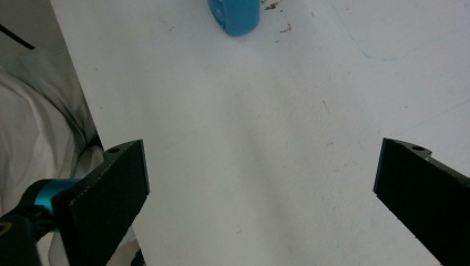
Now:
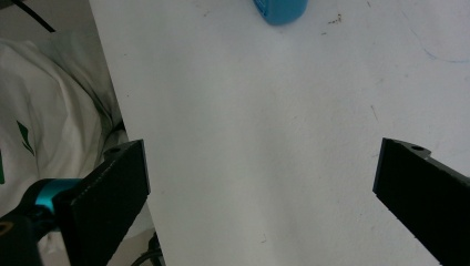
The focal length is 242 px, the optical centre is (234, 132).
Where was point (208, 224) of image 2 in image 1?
[186, 222]
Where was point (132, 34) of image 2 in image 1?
[102, 50]
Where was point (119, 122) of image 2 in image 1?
[92, 136]
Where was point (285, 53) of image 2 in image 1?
[245, 60]
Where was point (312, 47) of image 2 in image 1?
[268, 53]
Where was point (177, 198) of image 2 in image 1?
[154, 201]
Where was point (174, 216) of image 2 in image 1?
[152, 218]
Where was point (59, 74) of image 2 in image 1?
[28, 93]
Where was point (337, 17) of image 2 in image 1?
[287, 26]
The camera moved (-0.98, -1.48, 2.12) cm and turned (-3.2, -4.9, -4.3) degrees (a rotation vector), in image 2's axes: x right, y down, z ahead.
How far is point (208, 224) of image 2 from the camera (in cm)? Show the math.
Same point in image 1: (186, 222)
Lens distortion: small
Corrected for the turn = (186, 222) rotated by (3.2, 4.9, 4.3) degrees = (202, 203)
Disparity in y = 203 - 224 = -21 px
Pixels from centre = 203 - 132 = 71 px
Depth = (focal length · move down - pixels from centre · move ahead) / disparity = (242 · (-1.48) - 71 · 2.12) / (-21) = (-358.16 - 150.52) / (-21) = -508.68 / (-21) = 24.2 cm
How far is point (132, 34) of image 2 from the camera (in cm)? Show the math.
Same point in image 1: (102, 50)
Lens distortion: small
Corrected for the turn = (102, 50) rotated by (3.2, 4.9, 4.3) degrees = (132, 30)
Disparity in y = 30 - 34 = -4 px, too small to triangulate
Depth ≈ 26.6 cm
